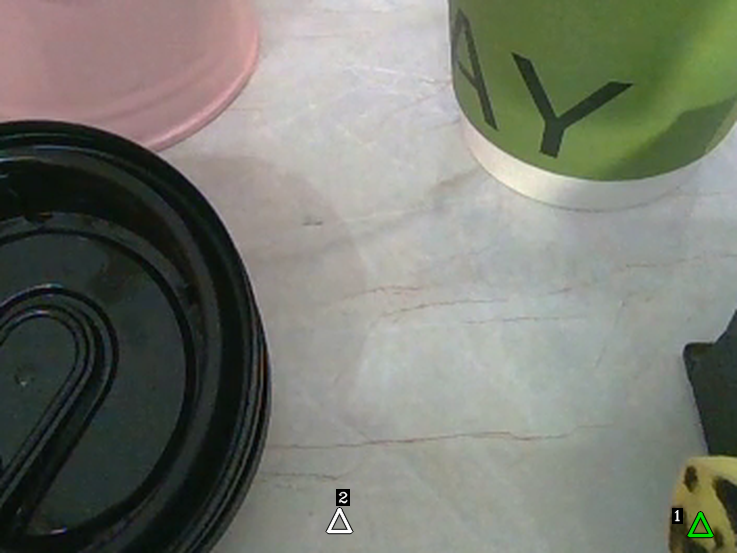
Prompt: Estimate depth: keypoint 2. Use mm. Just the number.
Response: 164

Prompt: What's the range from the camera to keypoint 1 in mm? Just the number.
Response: 97

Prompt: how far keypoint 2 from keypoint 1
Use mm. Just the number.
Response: 81

